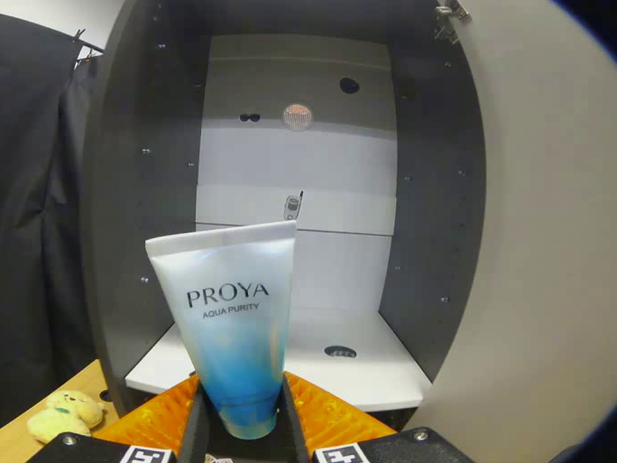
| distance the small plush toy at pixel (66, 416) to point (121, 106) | 58.2 centimeters |
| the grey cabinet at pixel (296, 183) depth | 47.8 centimeters |
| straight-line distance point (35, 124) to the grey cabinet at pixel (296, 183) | 86.8 centimeters |
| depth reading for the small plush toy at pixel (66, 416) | 28.6 centimeters |
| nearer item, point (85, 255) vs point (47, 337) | point (85, 255) |
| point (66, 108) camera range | 64.2 centimeters |
